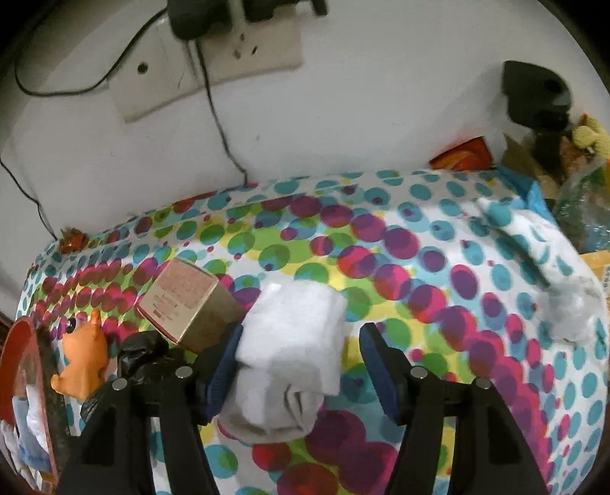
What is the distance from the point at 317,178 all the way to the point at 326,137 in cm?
4.4

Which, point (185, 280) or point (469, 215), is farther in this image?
point (469, 215)

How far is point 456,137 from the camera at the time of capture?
187 mm

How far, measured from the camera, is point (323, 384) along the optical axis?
0.091 meters

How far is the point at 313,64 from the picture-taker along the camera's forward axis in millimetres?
136

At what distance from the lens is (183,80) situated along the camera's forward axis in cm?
12.8

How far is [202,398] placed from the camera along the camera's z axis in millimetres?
64

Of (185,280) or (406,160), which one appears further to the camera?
(406,160)

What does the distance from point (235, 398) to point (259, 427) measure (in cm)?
1.6

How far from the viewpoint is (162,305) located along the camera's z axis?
113 mm

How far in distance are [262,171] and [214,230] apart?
0.254 feet

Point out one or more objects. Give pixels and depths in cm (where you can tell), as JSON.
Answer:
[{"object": "orange toy", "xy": [82, 361]}, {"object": "grey-white wad", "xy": [571, 308]}, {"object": "cloth", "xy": [438, 266], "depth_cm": 15.1}, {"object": "white sock", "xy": [290, 343], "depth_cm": 9.4}, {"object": "tan box", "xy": [187, 304], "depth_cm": 11.2}]

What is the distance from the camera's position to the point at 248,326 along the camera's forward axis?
0.104 metres

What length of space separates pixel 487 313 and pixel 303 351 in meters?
0.135

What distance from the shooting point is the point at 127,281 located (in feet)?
0.608

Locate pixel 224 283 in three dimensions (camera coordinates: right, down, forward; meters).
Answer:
(-0.058, 0.015, 0.170)

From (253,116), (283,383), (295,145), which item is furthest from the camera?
(295,145)

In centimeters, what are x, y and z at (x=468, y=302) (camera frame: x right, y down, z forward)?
(11.8, 2.8, 13.2)
